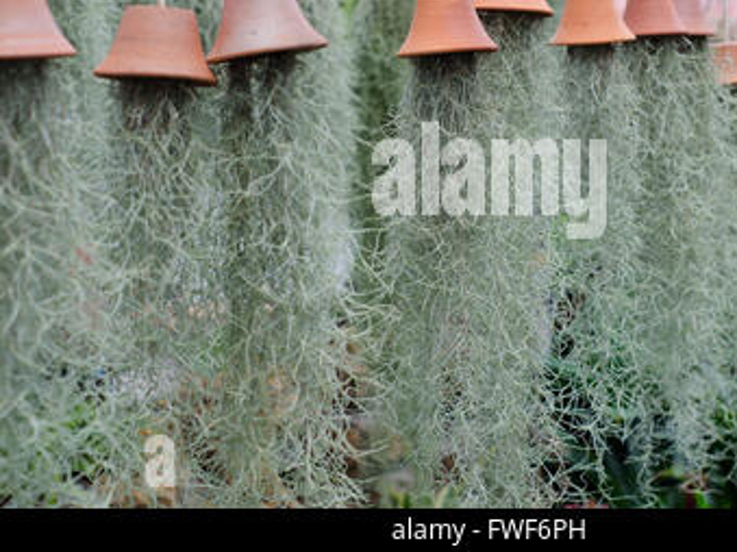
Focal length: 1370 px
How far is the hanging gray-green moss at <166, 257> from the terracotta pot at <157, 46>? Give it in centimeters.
22.4 cm.
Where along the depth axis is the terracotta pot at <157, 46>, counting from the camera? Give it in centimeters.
141.1 cm.
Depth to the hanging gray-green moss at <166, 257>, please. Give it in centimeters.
145.7 cm.
